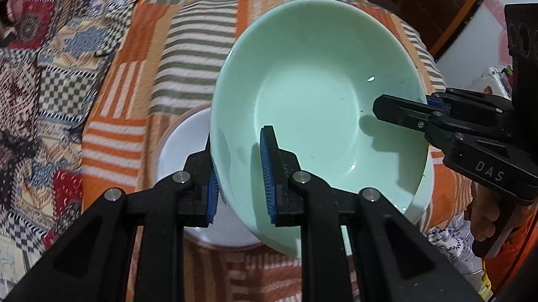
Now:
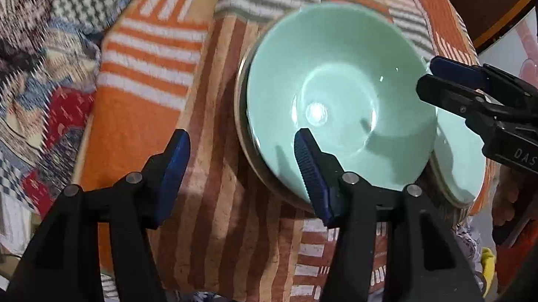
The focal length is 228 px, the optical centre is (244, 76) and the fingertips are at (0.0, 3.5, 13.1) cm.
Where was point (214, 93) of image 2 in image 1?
[151, 174]
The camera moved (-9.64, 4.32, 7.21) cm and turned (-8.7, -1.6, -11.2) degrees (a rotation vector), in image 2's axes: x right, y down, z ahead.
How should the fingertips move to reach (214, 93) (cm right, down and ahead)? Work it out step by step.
Match in image 1: (151, 174)
Lens distortion: too large to triangulate
Estimated depth: about 18.4 cm
Right of the camera = (x - centre x) * depth / focal length = (214 - 244) * 18.4 / 228 = -2.4 cm
Down from the camera = (y - centre y) * depth / focal length = (93 - 76) * 18.4 / 228 = 1.4 cm
From the fingertips = (right, down, depth) - fingertips = (-2.4, 1.4, 18.4) - (0.0, 3.5, 13.1) = (-2.4, -2.1, 5.3) cm
Between the fingers? no
